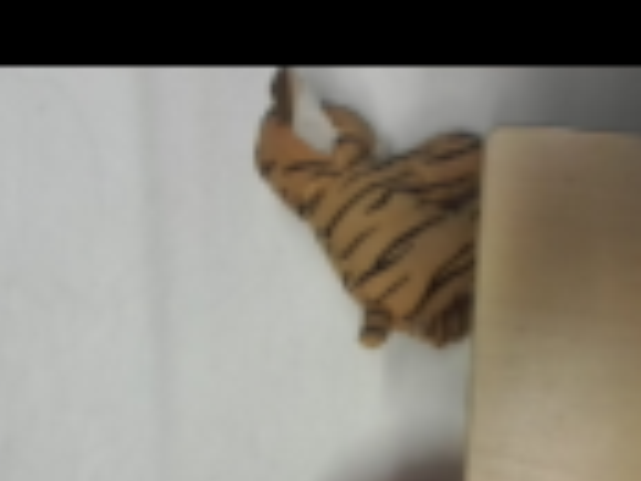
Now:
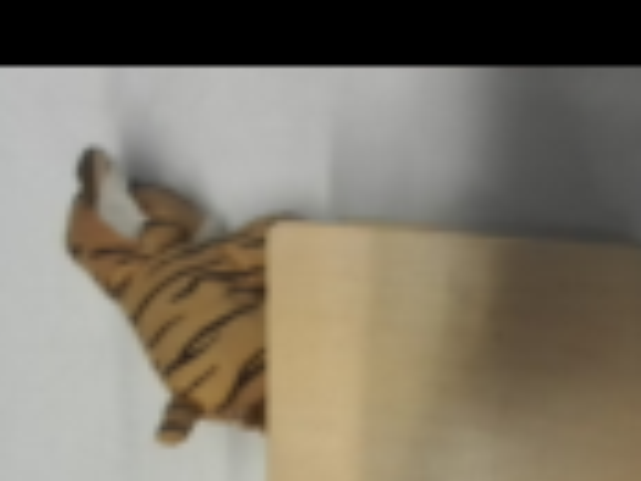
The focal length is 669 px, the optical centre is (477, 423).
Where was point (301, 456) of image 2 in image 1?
[503, 356]
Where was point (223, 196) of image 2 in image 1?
[389, 119]
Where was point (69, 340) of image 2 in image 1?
[237, 261]
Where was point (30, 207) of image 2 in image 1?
[205, 130]
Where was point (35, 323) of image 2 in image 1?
[206, 245]
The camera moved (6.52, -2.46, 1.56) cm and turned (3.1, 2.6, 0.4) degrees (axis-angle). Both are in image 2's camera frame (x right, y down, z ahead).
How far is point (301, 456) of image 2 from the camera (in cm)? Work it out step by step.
Same point in image 1: (503, 356)
Lens distortion: small
Without the rotation = (503, 356) rotated by (-3.1, -2.6, -0.4) degrees = (472, 392)
Parallax in x = 472 - 301 = 171 px
Pixels from centre = 472 - 477 = -5 px
Depth = (focal length * move right - pixels from centre * move ahead) / parallax = (669 * 6.52 - (-5) * 1.56) / 171 = (4361.88 - (-7.8)) / 171 = 4369.68 / 171 = 25.6 cm
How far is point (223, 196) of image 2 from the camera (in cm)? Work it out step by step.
Same point in image 1: (389, 119)
Lens distortion: small
Without the rotation = (389, 119) rotated by (-3.1, -2.6, -0.4) degrees = (358, 160)
Parallax in x = 358 - 223 = 135 px
Pixels from centre = 358 - 477 = -119 px
Depth = (focal length * move right - pixels from centre * move ahead) / parallax = (669 * 6.52 - (-119) * 1.56) / 135 = (4361.88 - (-185.64)) / 135 = 4547.52 / 135 = 33.7 cm
